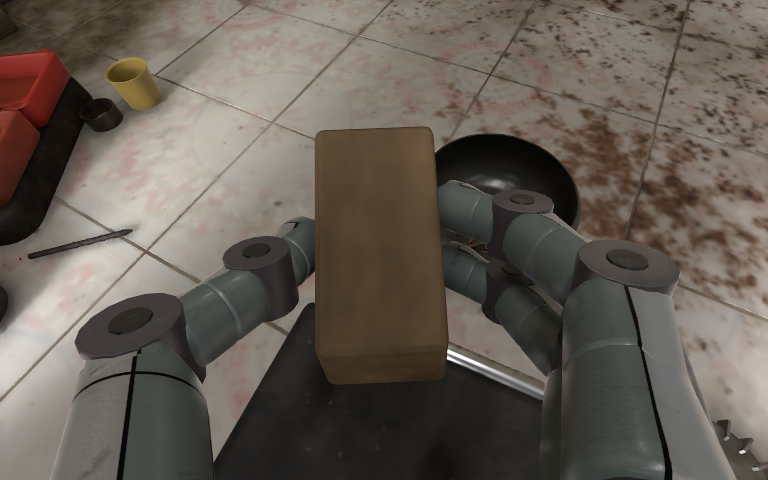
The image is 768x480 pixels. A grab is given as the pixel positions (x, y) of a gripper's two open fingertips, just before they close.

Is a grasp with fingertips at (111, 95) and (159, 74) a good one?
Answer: Yes

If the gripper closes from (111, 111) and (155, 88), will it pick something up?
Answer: No

